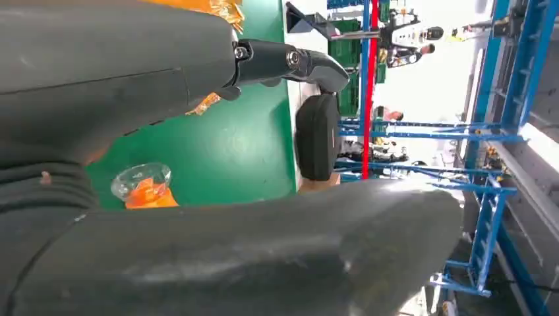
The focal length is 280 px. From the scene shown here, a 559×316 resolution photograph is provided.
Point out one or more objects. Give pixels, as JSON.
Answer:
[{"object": "clear bottle cap", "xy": [141, 182]}]

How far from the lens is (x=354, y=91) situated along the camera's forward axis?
299.0cm
